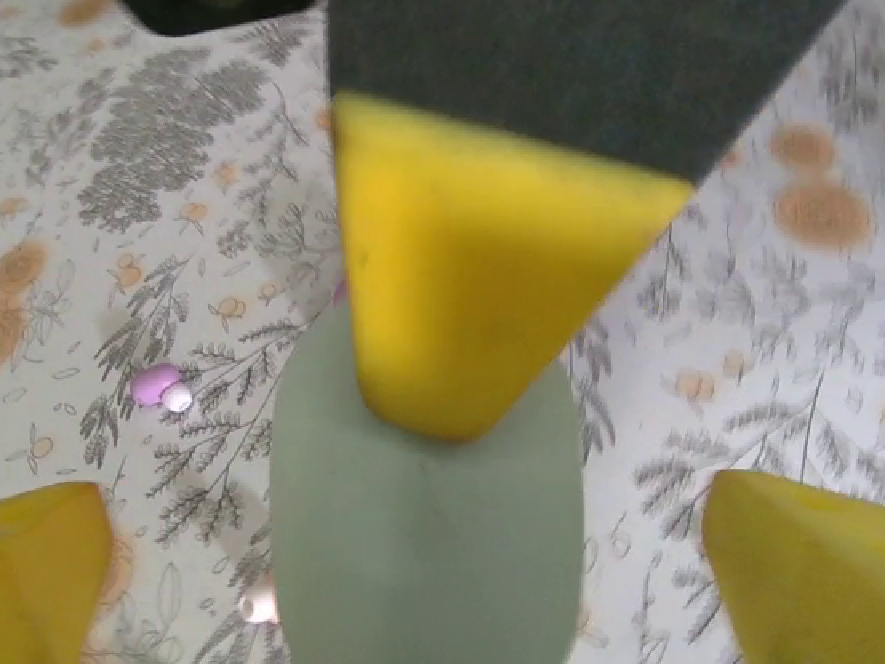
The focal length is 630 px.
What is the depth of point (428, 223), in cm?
6.1
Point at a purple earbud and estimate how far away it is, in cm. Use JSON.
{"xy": [162, 388], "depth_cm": 26.3}
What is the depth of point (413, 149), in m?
0.06
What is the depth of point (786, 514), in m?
0.07
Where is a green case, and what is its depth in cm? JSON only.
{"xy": [428, 536], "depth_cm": 7.8}
